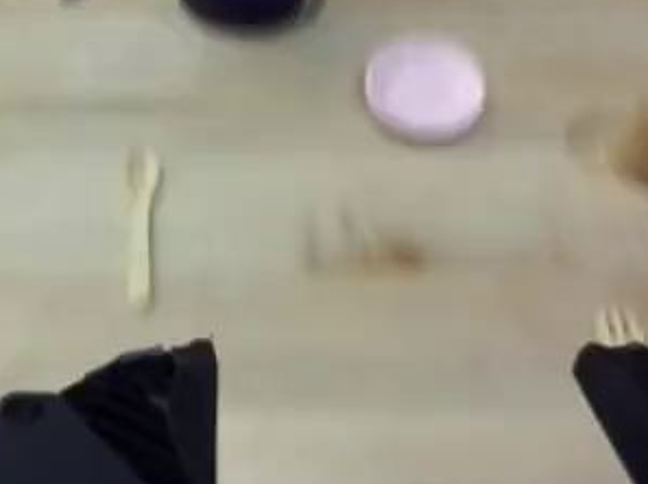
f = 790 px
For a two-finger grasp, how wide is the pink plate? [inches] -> 3.1 in.
